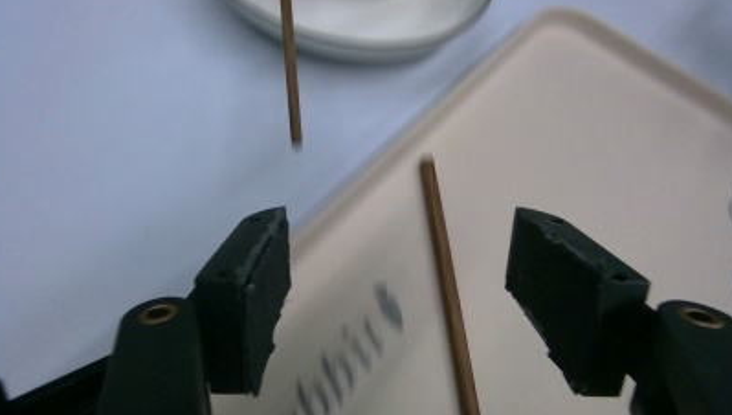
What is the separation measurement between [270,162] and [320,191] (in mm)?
29

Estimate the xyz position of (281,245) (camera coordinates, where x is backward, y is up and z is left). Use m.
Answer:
(-0.092, -0.009, 0.020)

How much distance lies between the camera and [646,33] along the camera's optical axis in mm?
305

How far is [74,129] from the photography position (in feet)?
0.620

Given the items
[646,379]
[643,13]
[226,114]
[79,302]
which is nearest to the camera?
[646,379]

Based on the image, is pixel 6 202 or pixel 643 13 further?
pixel 643 13

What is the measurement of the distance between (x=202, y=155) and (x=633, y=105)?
265mm

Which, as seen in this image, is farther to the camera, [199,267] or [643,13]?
[643,13]

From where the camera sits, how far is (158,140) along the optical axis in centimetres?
19.4

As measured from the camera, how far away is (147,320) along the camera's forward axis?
6.6 cm

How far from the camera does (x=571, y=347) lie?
0.253ft

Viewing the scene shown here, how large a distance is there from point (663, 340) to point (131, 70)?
24.5 cm

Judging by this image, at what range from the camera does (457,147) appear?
21.8cm

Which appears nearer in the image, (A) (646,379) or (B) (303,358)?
(A) (646,379)

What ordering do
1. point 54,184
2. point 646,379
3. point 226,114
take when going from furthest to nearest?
point 226,114, point 54,184, point 646,379

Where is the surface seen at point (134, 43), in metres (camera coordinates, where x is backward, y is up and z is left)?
(-0.219, 0.091, 0.128)

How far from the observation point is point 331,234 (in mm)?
182

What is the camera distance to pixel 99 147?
18.6 cm

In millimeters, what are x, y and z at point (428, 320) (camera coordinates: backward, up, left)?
(-170, -48, -27)

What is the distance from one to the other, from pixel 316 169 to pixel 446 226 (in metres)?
0.070

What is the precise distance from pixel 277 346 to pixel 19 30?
0.714 ft

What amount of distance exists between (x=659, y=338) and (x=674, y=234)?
0.190 meters

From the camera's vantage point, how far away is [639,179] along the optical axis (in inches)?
8.98
